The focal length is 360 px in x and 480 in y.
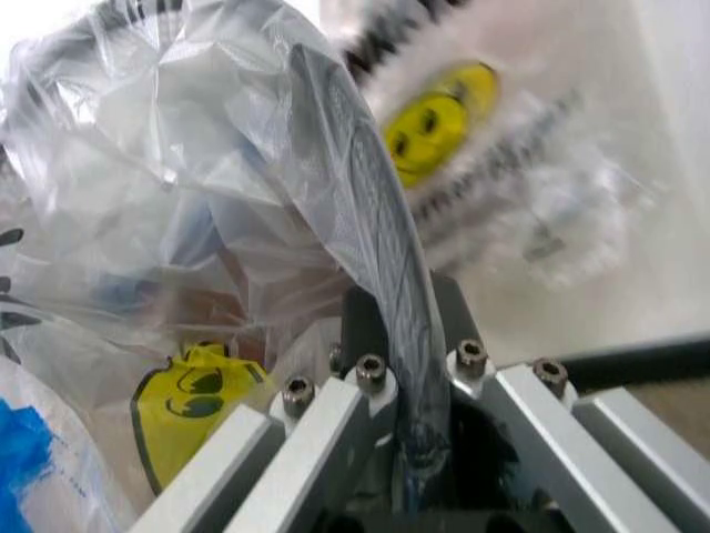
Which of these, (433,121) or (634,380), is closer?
(433,121)

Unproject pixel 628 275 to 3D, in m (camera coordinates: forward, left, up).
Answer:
(0.387, -0.301, -0.005)

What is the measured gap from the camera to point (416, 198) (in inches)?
15.53

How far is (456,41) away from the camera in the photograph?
13.37 inches

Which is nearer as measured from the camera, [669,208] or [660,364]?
[669,208]

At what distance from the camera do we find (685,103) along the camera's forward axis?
303 mm

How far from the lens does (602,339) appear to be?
43.5 cm

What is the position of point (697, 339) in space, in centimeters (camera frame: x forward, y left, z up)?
(38.9, -37.8, -5.7)

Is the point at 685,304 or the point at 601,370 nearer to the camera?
the point at 685,304

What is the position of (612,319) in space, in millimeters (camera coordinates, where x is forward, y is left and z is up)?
(418, -307, -44)

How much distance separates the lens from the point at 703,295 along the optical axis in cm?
36.6

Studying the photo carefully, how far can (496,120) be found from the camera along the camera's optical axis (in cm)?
35.2

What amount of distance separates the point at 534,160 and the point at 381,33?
6.95 inches

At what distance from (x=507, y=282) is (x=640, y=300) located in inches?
6.10

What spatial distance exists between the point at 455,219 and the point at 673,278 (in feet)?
0.753

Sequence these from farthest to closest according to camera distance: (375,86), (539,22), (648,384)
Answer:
(648,384), (375,86), (539,22)

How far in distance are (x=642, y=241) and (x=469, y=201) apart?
17.8cm

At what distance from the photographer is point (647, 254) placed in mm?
370

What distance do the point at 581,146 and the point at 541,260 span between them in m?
0.087

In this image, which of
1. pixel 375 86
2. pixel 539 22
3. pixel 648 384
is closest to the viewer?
pixel 539 22

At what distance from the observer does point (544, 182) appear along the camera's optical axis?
348mm

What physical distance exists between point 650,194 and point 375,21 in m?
0.285

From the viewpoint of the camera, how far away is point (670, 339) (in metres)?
0.401
